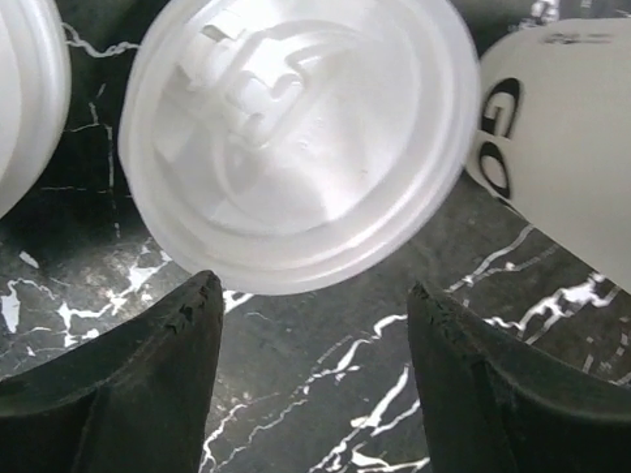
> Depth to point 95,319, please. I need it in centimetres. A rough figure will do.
17 cm
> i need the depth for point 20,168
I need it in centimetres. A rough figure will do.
12 cm
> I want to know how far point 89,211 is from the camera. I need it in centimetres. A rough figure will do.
16 cm
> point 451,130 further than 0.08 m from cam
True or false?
true
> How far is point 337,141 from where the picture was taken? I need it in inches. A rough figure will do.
6 in
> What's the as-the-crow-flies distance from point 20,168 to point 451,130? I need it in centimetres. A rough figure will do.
11 cm
